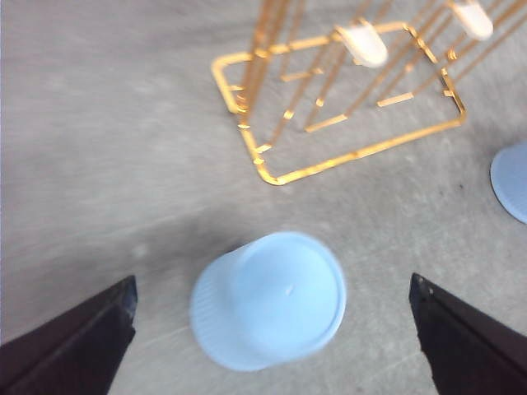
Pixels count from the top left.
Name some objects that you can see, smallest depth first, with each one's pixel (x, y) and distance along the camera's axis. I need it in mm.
light blue plastic cup: [277, 298], 174 mm
light blue plastic cup: [509, 167], 366 mm

